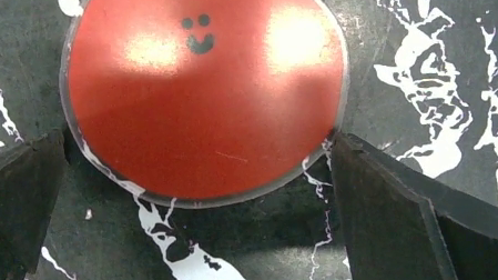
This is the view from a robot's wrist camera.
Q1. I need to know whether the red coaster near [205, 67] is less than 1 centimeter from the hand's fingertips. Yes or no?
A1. no

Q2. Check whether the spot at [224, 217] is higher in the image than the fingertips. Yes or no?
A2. no

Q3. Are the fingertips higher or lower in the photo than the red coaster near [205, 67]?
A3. lower

